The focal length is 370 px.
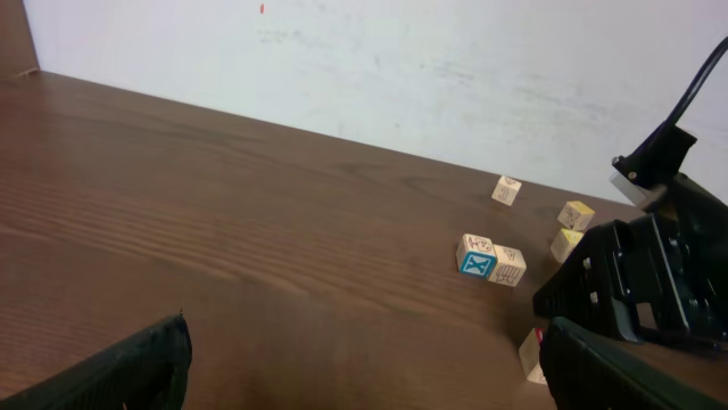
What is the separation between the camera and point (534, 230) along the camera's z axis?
0.493 metres

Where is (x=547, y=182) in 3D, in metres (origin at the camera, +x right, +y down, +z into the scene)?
(0.307, -0.040, 0.626)

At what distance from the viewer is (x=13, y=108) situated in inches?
18.79

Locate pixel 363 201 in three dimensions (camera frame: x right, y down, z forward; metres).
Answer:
(-0.005, -0.006, 0.465)

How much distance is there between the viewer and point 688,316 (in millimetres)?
179

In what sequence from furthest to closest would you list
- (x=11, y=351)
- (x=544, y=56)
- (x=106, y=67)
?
1. (x=106, y=67)
2. (x=544, y=56)
3. (x=11, y=351)

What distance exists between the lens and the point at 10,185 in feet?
1.174

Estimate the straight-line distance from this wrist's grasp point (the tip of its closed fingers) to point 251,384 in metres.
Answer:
0.188

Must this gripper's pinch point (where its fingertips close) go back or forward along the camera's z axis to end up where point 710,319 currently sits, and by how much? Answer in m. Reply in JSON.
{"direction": "forward", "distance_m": 0.090}

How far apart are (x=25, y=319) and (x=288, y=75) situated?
1.421 ft

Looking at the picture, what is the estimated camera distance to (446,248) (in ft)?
1.370

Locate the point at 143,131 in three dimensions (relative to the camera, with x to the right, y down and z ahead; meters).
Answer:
(-0.303, -0.101, 0.497)

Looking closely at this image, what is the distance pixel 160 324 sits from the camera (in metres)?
0.085

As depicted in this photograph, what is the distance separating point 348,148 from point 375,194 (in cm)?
13.3

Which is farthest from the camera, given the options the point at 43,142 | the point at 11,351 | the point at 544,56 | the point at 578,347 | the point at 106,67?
the point at 106,67

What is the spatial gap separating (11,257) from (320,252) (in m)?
0.247

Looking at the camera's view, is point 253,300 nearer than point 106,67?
Yes

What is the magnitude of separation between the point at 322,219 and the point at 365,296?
11.8 centimetres

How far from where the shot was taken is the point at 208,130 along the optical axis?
0.539 meters

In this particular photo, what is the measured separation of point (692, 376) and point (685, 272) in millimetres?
220

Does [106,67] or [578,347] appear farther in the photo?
[106,67]

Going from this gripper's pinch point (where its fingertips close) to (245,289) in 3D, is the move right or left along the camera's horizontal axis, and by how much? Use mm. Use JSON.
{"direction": "left", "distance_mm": 101}

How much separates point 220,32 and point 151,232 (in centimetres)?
34.0

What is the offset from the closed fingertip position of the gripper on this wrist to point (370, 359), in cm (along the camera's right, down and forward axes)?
(0.3, 8.2, 18.4)

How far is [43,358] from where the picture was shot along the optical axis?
0.757 ft

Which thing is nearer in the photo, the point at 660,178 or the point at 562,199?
the point at 660,178

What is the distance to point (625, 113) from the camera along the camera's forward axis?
0.557 metres
